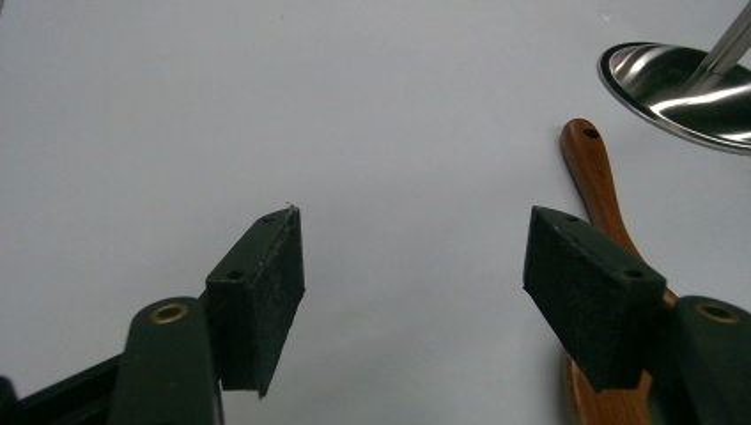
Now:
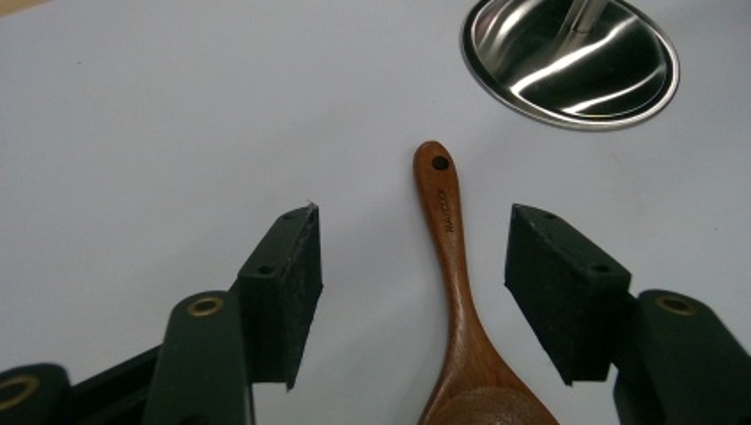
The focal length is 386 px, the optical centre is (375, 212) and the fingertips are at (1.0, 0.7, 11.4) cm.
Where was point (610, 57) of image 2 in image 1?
[748, 99]
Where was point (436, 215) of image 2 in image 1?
[590, 166]
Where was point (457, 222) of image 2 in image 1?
[608, 176]
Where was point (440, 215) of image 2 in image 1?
[594, 166]
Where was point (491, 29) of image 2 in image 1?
[629, 61]
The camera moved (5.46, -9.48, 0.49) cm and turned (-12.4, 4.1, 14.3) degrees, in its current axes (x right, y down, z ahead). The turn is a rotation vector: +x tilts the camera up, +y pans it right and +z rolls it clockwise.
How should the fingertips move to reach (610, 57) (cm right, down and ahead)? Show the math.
Same point in image 1: (748, 99)
Lens distortion: small
Without the rotation = (748, 99) rotated by (12.4, -4.1, -14.3) degrees = (686, -82)
Shift in y = -82 - 57 = -139 px
Pixels from centre = -82 - 212 = -294 px
Depth = (focal length · move down - pixels from centre · move ahead) / shift = (386 · (-9.48) - (-294) · 0.49) / (-139) = (-3659.28 - (-144.06)) / (-139) = -3515.22 / (-139) = 25.3 cm
Right of the camera ≈ 15.5 cm
Down from the camera ≈ -10.3 cm
Offset = (right, down, depth) - fingertips = (15.5, -10.3, 25.3) - (1.0, 0.7, 11.4) = (14.5, -11.0, 13.9) cm
If I closed now, would that point be between the fingertips? no
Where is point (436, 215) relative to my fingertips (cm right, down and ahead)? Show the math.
Same point in image 1: (590, 166)
Lens distortion: small
Without the rotation = (590, 166) rotated by (12.4, -4.1, -14.3) degrees = (539, 31)
Shift in y = 31 - 215 = -184 px
Pixels from centre = 31 - 212 = -181 px
Depth = (focal length · move down - pixels from centre · move ahead) / shift = (386 · (-9.48) - (-181) · 0.49) / (-184) = (-3659.28 - (-88.69)) / (-184) = -3570.59 / (-184) = 19.4 cm
Right of the camera = (x - centre x) · depth / focal length = (436 - 375) · 19.4 / 386 = 3.1 cm
Down from the camera = (y - centre y) · depth / focal length = (215 - 212) · 19.4 / 386 = 0.2 cm
Offset = (right, down, depth) - fingertips = (3.1, 0.2, 19.4) - (1.0, 0.7, 11.4) = (2.1, -0.5, 8.0) cm
If I closed now, would that point be between the fingertips? no
